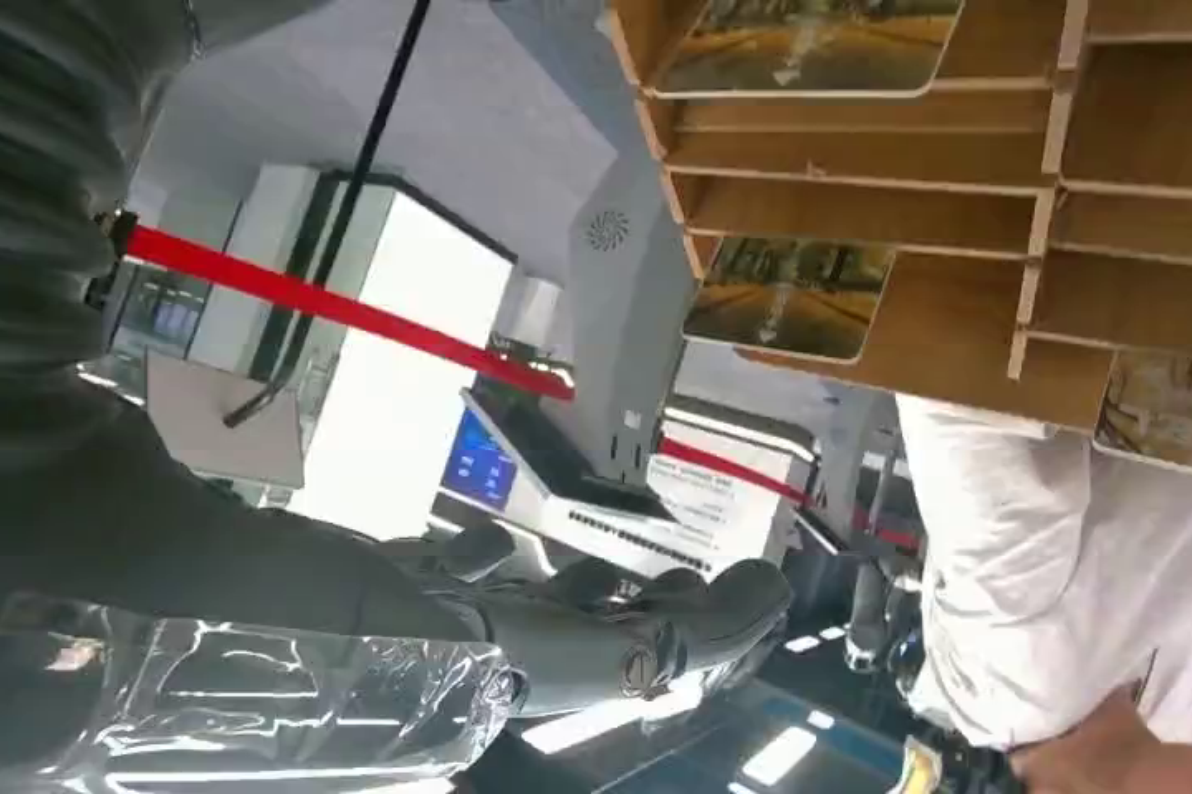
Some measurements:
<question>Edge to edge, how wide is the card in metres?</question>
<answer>0.044 m.</answer>
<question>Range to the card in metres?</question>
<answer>0.181 m.</answer>
